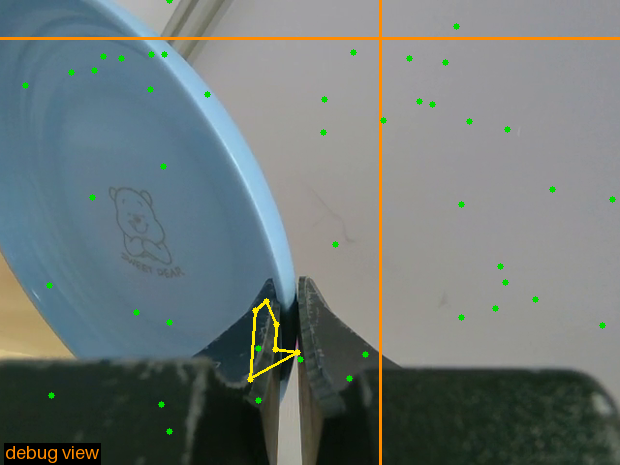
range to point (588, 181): 0.303 metres
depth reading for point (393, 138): 0.370 metres
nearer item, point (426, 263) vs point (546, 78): Point (546, 78)
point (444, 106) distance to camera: 0.345 metres
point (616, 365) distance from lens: 0.307 metres
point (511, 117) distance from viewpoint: 0.321 metres
